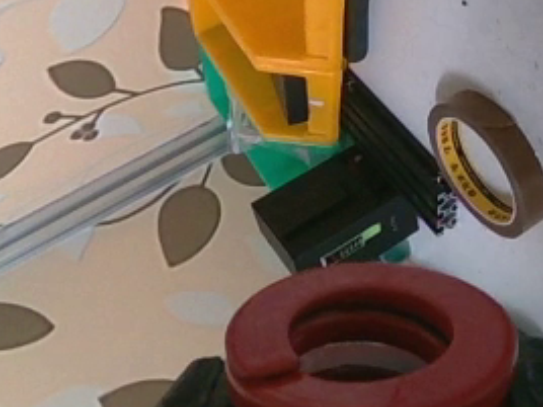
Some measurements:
- point-to-point distance the point at (47, 65)–the point at (73, 264) (centimetres): 26.3
- point-to-point distance the point at (94, 389)–the point at (365, 142) (centimetres): 39.1
- point-to-point distance the point at (252, 308)–the point at (321, 33) (centimetres): 48.6
